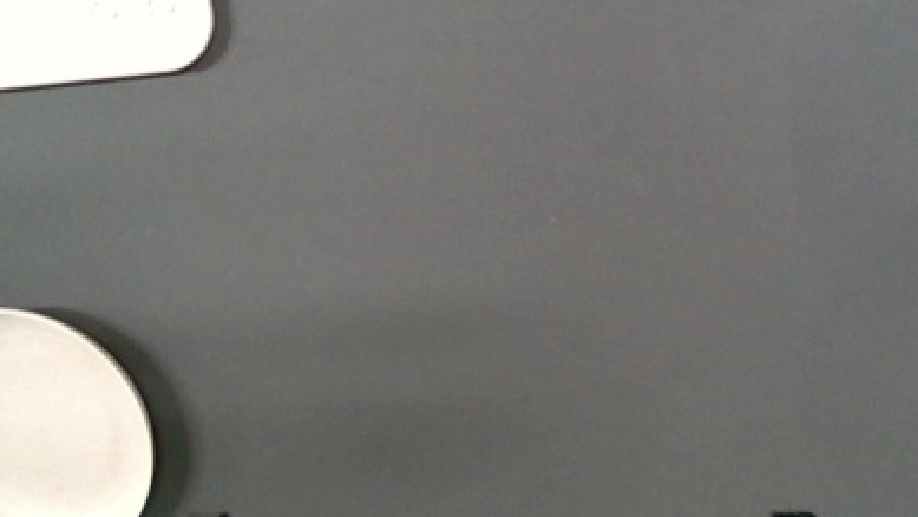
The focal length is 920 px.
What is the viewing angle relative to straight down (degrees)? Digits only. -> 19
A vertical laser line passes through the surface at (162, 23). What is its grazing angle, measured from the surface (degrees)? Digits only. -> 88
